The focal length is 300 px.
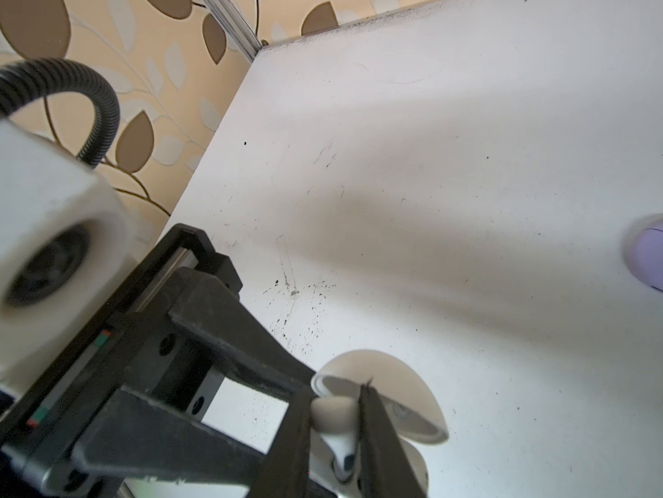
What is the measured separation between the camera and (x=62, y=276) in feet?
0.210

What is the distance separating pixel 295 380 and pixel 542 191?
0.269 metres

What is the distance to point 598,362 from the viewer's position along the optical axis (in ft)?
0.686

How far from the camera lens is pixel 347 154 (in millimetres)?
400

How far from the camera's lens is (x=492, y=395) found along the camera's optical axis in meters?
0.232

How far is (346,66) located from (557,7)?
27.7 cm

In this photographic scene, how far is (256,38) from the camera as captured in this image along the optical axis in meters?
0.671

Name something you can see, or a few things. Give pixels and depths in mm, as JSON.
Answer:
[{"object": "white earbud", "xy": [333, 417], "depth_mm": 88}, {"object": "open lid", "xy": [382, 377], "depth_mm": 104}]

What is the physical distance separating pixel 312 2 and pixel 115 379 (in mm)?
646

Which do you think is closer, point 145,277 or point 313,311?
point 145,277

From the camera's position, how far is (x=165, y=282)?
0.424ft

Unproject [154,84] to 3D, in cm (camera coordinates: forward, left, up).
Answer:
(56.4, 33.7, 29.4)

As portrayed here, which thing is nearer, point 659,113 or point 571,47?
point 659,113

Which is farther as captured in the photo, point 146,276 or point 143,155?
point 143,155

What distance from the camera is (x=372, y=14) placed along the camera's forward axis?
0.518 meters

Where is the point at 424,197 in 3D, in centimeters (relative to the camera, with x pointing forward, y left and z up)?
(32.1, -10.1, 5.3)

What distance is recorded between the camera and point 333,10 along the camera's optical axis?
54.0 cm

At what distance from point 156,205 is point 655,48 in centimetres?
74.2
